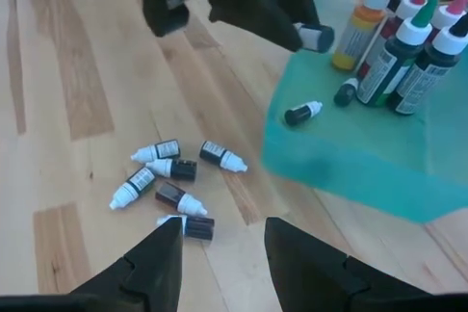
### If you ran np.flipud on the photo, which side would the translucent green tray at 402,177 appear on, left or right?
Right.

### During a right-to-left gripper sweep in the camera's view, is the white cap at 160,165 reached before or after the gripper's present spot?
After.

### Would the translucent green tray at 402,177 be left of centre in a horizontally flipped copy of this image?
Yes.

